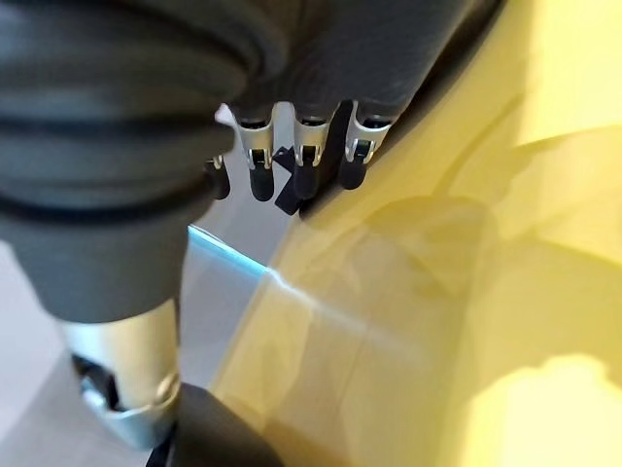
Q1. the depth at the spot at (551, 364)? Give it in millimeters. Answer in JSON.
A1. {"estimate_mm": 101}

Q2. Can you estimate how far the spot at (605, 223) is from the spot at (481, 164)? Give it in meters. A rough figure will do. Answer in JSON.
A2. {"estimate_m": 0.08}

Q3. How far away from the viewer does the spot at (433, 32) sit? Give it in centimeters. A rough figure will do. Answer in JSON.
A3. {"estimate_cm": 6}

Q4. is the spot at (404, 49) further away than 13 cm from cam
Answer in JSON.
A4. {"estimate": false}

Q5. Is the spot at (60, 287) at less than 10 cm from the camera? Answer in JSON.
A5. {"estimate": true}

